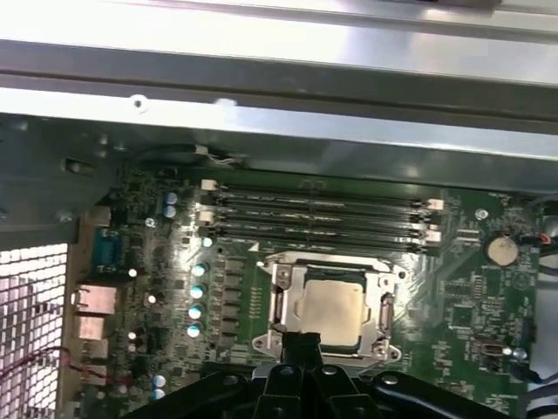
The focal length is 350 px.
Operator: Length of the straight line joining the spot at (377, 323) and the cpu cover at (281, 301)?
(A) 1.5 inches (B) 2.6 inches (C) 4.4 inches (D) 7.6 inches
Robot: B
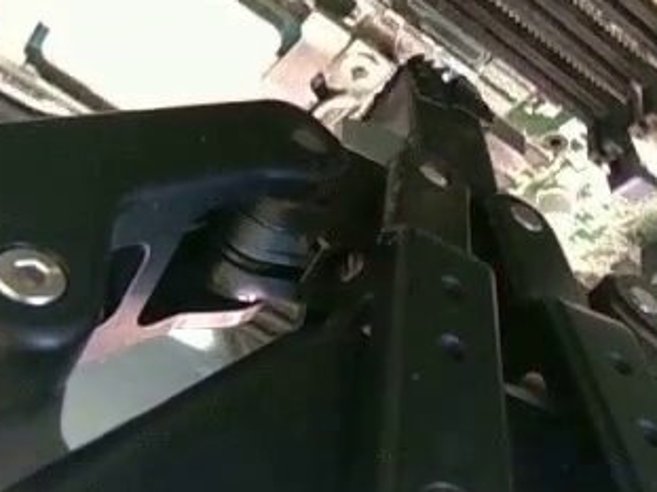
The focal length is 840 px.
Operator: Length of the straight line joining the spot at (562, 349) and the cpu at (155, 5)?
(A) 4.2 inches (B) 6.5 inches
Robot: A
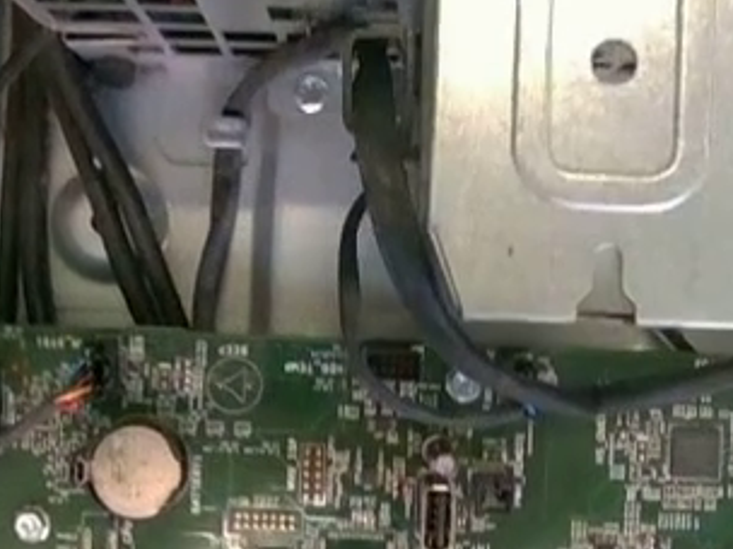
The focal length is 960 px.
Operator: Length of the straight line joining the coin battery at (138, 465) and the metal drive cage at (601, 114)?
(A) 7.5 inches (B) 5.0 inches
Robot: B
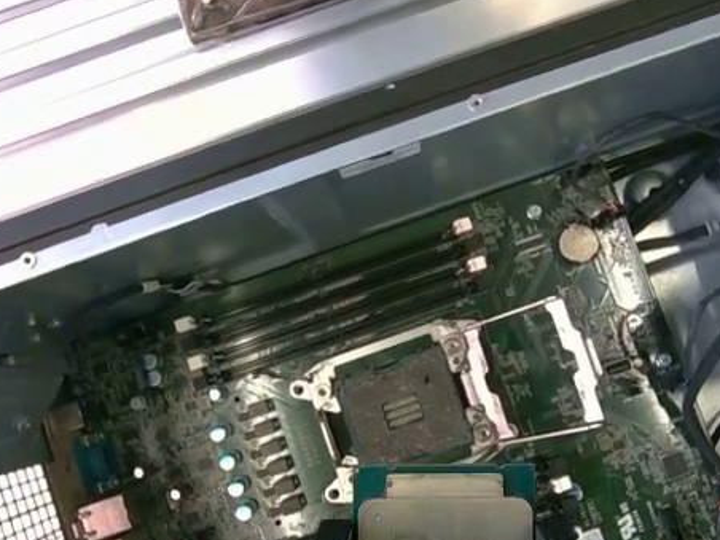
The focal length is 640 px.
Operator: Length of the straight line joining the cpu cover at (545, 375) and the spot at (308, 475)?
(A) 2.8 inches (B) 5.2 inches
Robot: B
